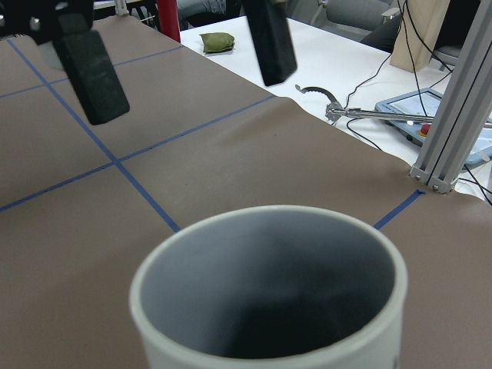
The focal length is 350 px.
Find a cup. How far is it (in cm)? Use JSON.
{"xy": [275, 286], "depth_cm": 13.5}
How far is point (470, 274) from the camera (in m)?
0.47
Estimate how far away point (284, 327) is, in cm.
13.9
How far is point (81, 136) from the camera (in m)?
0.71
